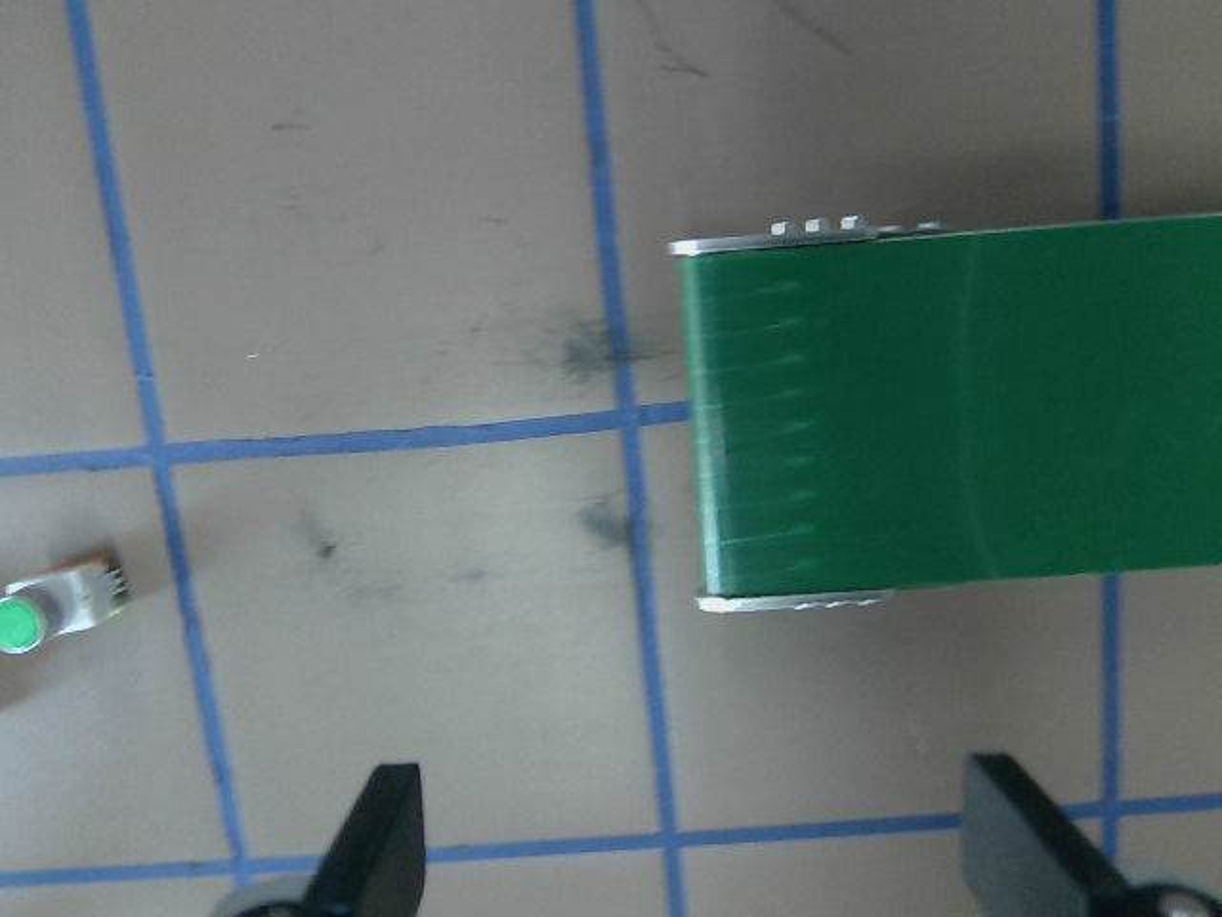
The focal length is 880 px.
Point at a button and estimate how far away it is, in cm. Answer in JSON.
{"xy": [56, 612], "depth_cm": 42.3}
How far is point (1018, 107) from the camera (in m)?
0.416
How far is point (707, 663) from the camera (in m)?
0.468
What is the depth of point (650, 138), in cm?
42.2
